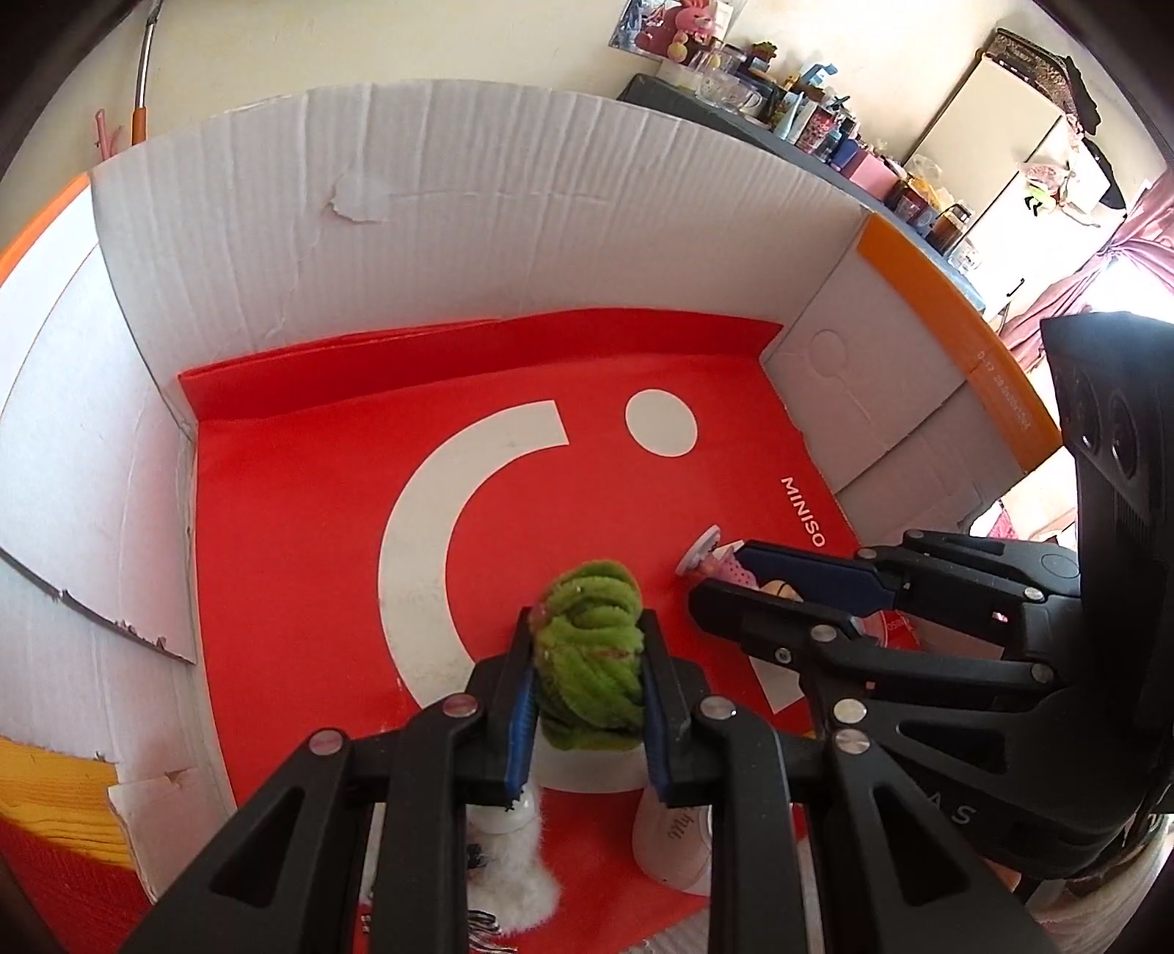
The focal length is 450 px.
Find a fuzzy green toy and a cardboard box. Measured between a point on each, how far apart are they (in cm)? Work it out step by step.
Fuzzy green toy: pixel (588, 641), depth ≈ 9.4 cm
Cardboard box: pixel (323, 213), depth ≈ 8.5 cm
Difference across the image ≈ 12.7 cm
Depth difference = 9.4 − 8.5 = 0.9 cm
Total distance = √(difference across the image² + depth difference²) = √(12.7² + 0.9²) = 12.7 cm
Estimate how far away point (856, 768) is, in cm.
5.7
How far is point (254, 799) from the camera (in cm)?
4.9
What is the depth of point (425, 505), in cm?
13.4
